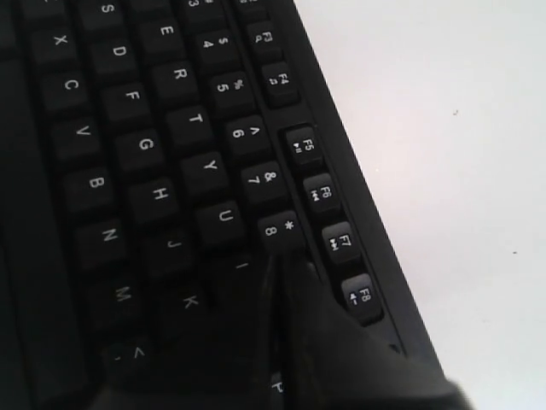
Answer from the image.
(1) What depth does the camera see the spot at pixel (414,213) at?
A. 18.3cm B. 7.1cm C. 11.4cm
Solution: A
(2) Report the depth value at the spot at pixel (47,213).
A. 13.6cm B. 8.7cm
Solution: A
(3) Which sits further from the lens, the spot at pixel (203,176) or the spot at pixel (498,329)?
A. the spot at pixel (203,176) B. the spot at pixel (498,329)
Solution: B
(4) Tell me the distance between the spot at pixel (181,284) and the spot at pixel (258,330).
A. 6.7cm B. 2.9cm C. 4.4cm D. 10.2cm
Solution: A
(5) Please compute the straight-line distance between the spot at pixel (203,176) and the spot at pixel (414,213).
A. 5.9cm B. 9.4cm
Solution: B
(6) Is distance camera to the spot at pixel (181,284) smaller than 9.2cm?
A. Yes B. No
Solution: B
(7) Determine whether the spot at pixel (14,125) or the spot at pixel (258,330) is closer to the camera.
A. the spot at pixel (258,330) B. the spot at pixel (14,125)
Solution: A
